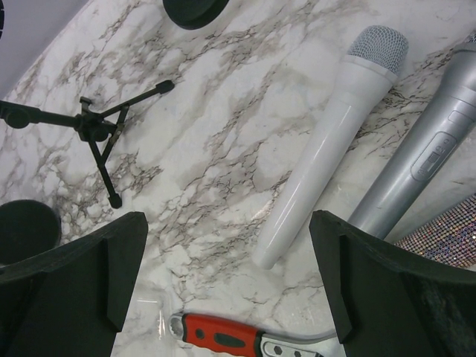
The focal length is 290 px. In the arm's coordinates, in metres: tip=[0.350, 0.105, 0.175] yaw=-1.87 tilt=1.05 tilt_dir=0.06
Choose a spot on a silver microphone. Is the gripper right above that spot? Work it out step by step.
Silver microphone: at (447, 120)
Going straight down, the gripper lands at: (320, 209)
Gap right in the picture ≈ 0.103 m
Gap up in the picture ≈ 0.063 m
Picture right, in the arm's axes = (cos(yaw), sin(yaw)) = (cos(-1.87), sin(-1.87)) = (-0.295, -0.956)
Picture up, in the arm's axes = (-sin(yaw), cos(yaw)) = (0.956, -0.295)
Move = gap right × picture right + gap up × picture up = 0.103 × (-0.295, -0.956) + 0.063 × (0.956, -0.295) = (0.030, -0.117) m
Target = tip + move = (0.350, 0.105) + (0.030, -0.117) = (0.380, -0.012) m
Length of the move = √(0.030² + (-0.117)²) = 0.121 m
Lined up (within 0.02 m)? 0.121 ≥ 0.02, so no
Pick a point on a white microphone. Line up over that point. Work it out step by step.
White microphone: at (372, 62)
Going straight down, the gripper lands at: (320, 209)
Gap right in the picture ≈ 0.059 m
Gap up in the picture ≈ 0.111 m
Picture right, in the arm's axes = (cos(yaw), sin(yaw)) = (cos(-1.87), sin(-1.87)) = (-0.295, -0.956)
Picture up, in the arm's axes = (-sin(yaw), cos(yaw)) = (0.956, -0.295)
Move = gap right × picture right + gap up × picture up = 0.059 × (-0.295, -0.956) + 0.111 × (0.956, -0.295) = (0.089, -0.089) m
Target = tip + move = (0.350, 0.105) + (0.089, -0.089) = (0.439, 0.016) m
Length of the move = √(0.089² + (-0.089)²) = 0.126 m
Lined up before moving (within 0.02 m)? 0.126 ≥ 0.02, so no
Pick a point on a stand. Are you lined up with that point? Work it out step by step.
Stand: at (93, 129)
Going straight down, the gripper lands at: (320, 209)
Gap right in the picture ≈ -0.270 m
Gap up in the picture ≈ 0.105 m
Picture right, in the arm's axes = (cos(yaw), sin(yaw)) = (cos(-1.87), sin(-1.87)) = (-0.295, -0.956)
Picture up, in the arm's axes = (-sin(yaw), cos(yaw)) = (0.956, -0.295)
Move = gap right × picture right + gap up × picture up = -0.270 × (-0.295, -0.956) + 0.105 × (0.956, -0.295) = (0.180, 0.227) m
Target = tip + move = (0.350, 0.105) + (0.180, 0.227) = (0.530, 0.332) m
Length of the move = √(0.180² + 0.227²) = 0.290 m
Lined up (within 0.02 m)? 0.290 ≥ 0.02, so no
